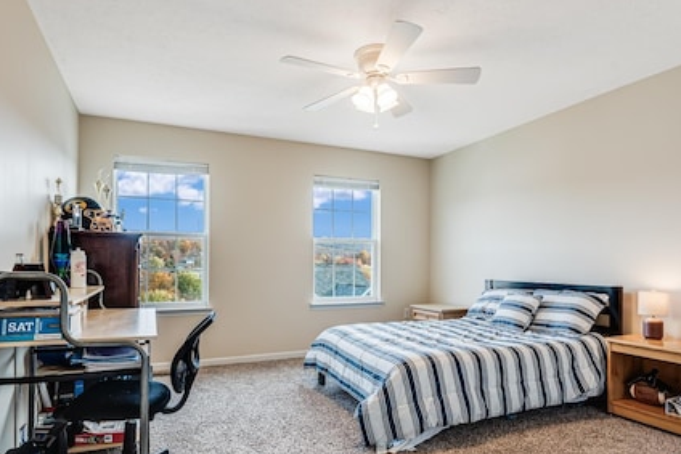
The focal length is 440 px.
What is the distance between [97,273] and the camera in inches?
120

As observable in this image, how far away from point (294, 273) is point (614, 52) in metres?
3.49

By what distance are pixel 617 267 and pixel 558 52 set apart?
1830 millimetres

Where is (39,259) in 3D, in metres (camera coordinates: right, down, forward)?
(-1.89, 0.21, 2.70)

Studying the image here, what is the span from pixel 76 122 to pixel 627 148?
15.8 feet

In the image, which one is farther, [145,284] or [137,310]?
[145,284]

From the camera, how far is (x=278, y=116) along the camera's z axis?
4.30m

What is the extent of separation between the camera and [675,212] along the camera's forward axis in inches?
132

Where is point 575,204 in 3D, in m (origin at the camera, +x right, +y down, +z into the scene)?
(2.13, -0.19, 4.10)

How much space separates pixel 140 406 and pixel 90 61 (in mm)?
2518

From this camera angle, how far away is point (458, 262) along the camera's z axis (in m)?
5.46

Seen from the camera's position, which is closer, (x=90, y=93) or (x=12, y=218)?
(x=12, y=218)

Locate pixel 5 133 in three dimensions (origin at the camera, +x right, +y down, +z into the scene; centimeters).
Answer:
(-156, -43, 204)

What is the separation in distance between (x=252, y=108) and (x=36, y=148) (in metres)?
1.88

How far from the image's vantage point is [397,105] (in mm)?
3247

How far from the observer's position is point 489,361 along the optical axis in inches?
115

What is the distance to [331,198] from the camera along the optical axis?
541cm

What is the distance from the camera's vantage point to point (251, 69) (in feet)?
10.8

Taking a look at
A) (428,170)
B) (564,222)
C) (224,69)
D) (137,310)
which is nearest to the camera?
(137,310)

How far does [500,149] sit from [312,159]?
6.89 feet

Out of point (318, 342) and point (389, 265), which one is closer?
point (318, 342)

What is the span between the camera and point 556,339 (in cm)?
330

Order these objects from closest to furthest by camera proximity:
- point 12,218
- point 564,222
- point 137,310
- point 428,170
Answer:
point 12,218, point 137,310, point 564,222, point 428,170
